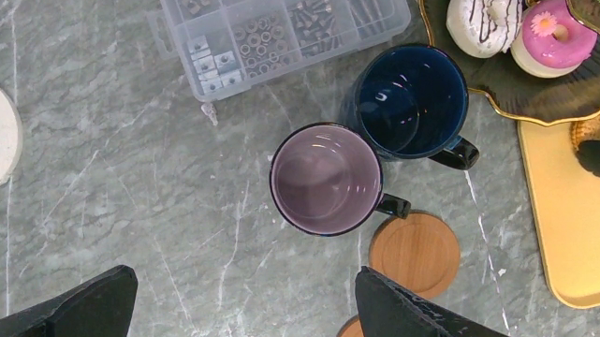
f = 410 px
Prompt: After a horizontal flip (left swapped with right), which half of the image would the pink donut be in, left or right?
Response: Left.

Prompt: Once the picture is given a quarter turn to the right, is the pink donut positioned lower or higher than the mauve mug seen at (325, 177)?
Response: Lower.

Prompt: If each half of the frame held a separate inventory, which half's inventory, right or left, would be missing the navy mug seen at (407, 99)?
Response: Left.

Prompt: With pixel rows counted downward from the top edge, which has the smaller row number, the pink donut or the mauve mug seen at (325, 177)?
Response: The pink donut.

